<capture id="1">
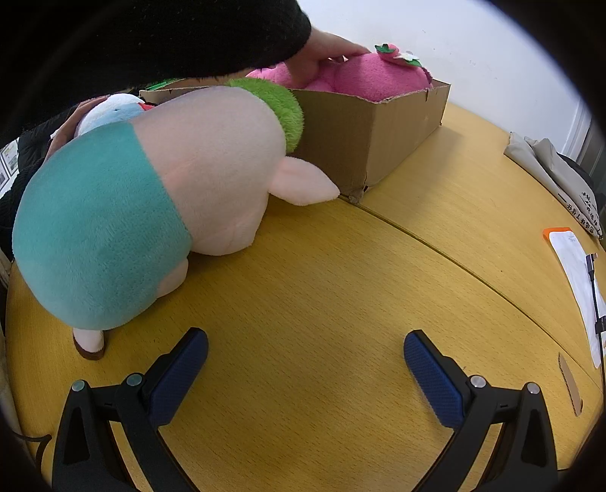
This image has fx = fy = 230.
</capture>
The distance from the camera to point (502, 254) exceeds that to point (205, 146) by 0.06 metres.
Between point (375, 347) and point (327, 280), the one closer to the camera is point (375, 347).
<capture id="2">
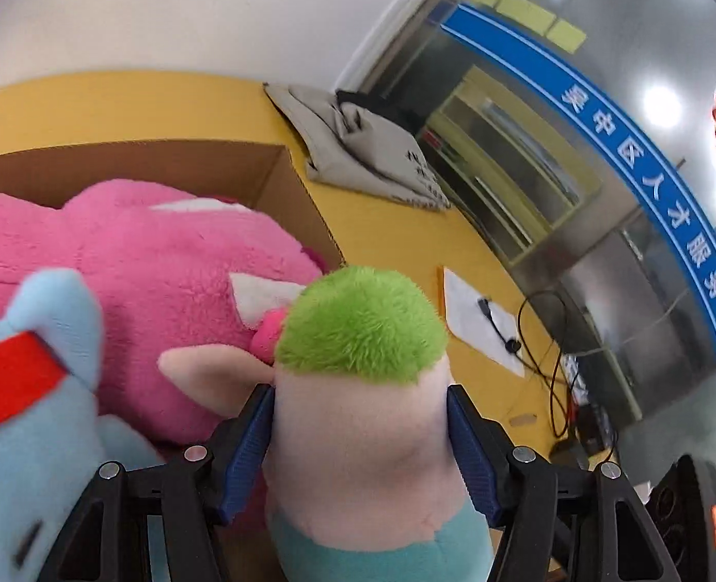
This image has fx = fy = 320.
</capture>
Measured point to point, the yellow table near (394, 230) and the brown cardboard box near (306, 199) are 0.25 metres apart.
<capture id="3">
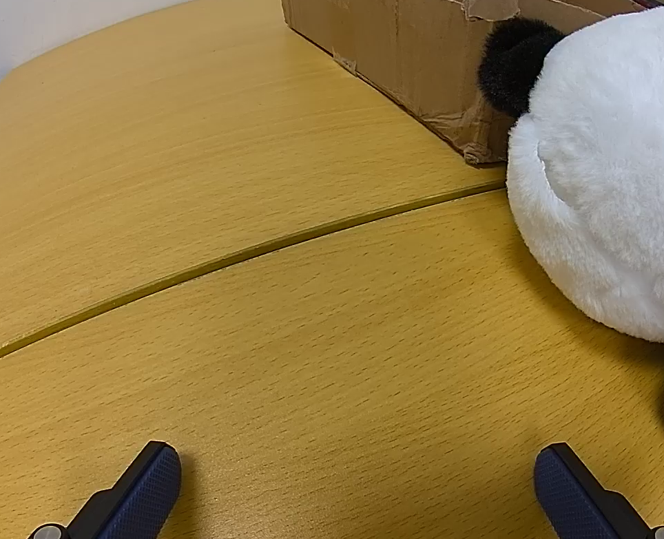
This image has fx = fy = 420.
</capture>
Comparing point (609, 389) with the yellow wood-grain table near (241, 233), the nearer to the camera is point (609, 389).
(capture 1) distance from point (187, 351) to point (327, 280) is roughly 0.09 metres
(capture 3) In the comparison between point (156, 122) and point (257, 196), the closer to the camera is point (257, 196).
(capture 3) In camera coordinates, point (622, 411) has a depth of 0.12 metres.
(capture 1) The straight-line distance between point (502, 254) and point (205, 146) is 0.22 metres.
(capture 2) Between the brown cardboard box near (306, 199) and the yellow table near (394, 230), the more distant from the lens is the yellow table.
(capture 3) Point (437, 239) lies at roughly 0.18 metres from the camera.
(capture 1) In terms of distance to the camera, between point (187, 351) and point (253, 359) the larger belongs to point (253, 359).
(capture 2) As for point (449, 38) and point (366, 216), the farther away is point (449, 38).
